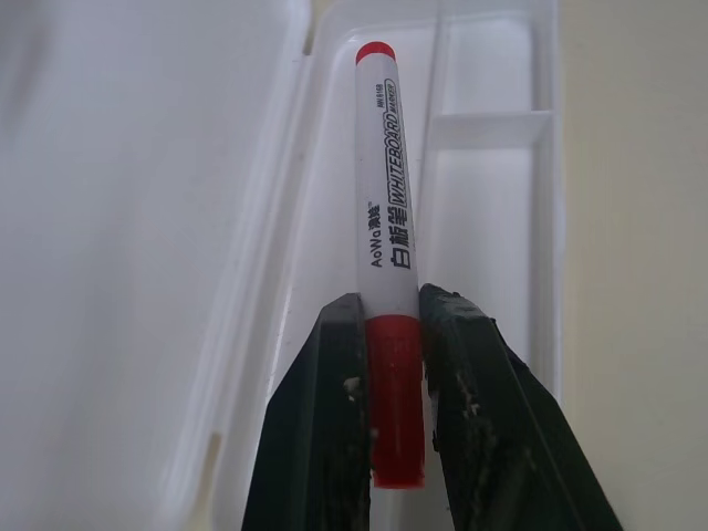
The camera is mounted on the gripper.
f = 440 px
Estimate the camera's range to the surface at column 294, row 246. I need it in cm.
14.3 centimetres

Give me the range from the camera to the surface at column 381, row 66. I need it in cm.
12.6 centimetres

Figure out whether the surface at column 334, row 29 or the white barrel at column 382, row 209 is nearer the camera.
the white barrel at column 382, row 209

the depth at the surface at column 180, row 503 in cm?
12.6 centimetres

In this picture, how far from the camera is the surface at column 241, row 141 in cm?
17.1 centimetres

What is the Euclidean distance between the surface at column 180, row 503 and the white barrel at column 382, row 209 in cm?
10.2 centimetres

